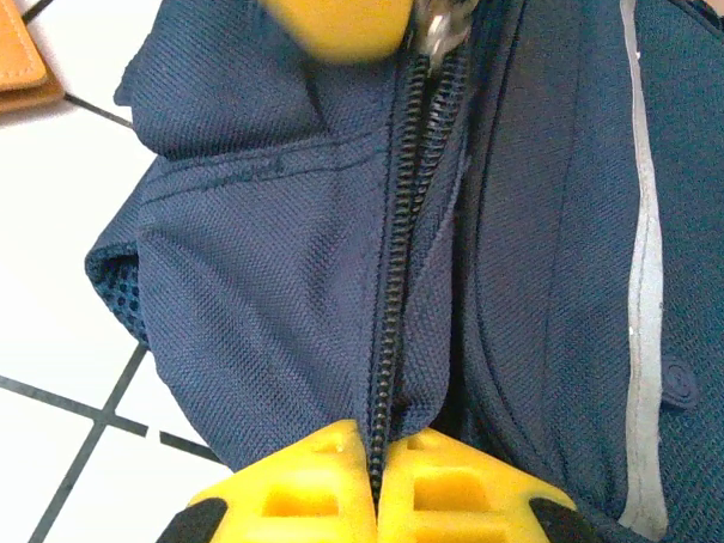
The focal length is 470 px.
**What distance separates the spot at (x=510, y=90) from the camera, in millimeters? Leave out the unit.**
123

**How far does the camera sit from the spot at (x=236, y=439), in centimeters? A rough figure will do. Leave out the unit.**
10

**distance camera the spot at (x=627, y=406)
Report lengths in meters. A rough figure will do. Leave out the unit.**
0.11

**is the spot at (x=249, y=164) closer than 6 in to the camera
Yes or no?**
yes

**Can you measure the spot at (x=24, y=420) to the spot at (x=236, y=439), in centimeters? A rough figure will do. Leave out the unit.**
8

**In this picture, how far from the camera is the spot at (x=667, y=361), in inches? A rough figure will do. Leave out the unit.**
5

